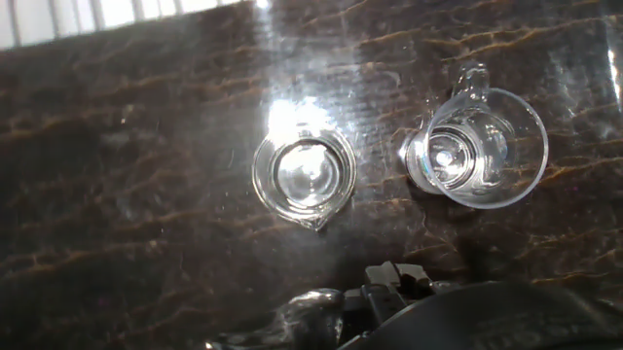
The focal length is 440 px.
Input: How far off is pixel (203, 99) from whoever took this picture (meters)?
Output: Roughly 0.466 m.
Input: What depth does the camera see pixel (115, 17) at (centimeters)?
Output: Roughly 47.2 cm.
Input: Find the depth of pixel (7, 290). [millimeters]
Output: Roughly 465 mm.
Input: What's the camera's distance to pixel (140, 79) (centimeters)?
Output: Roughly 46.8 cm.
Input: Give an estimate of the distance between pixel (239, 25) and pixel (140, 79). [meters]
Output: Roughly 0.119 m.
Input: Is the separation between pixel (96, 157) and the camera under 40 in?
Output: Yes.
